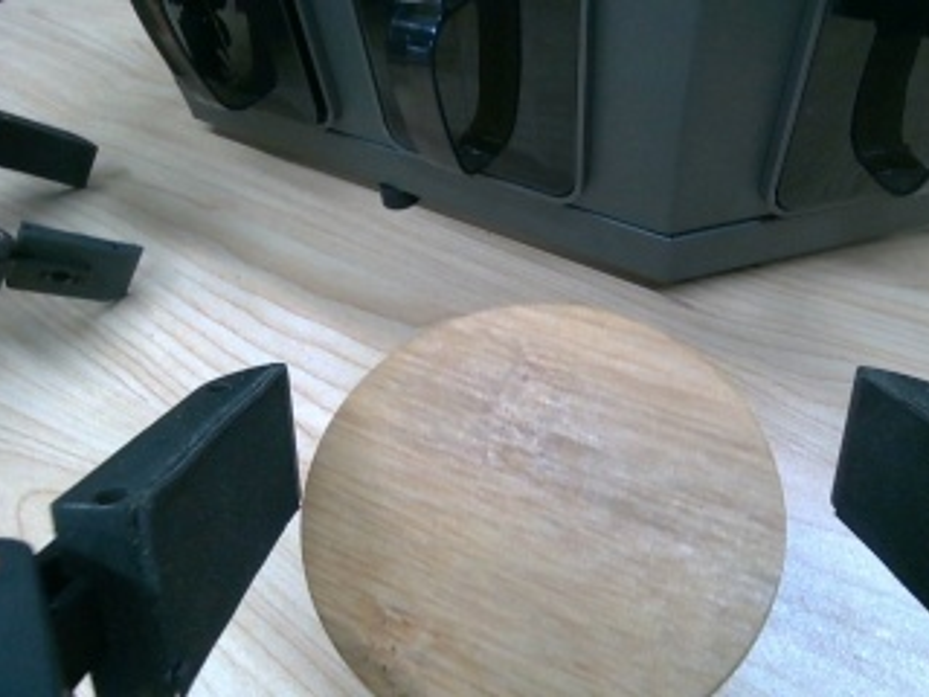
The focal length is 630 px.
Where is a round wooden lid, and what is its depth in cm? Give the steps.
Pixel: (544, 506)
Edges: (306, 500), (782, 500)
Size in pixels = 782 - 306 = 476 px
Actual size ~ 6.6 cm
Distance from the camera = focal length * actual size / size in pixels = 630 * 6.6 / 476 = 8.7 cm
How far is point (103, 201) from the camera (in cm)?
29.1
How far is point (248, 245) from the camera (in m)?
0.263
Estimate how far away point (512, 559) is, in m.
0.083
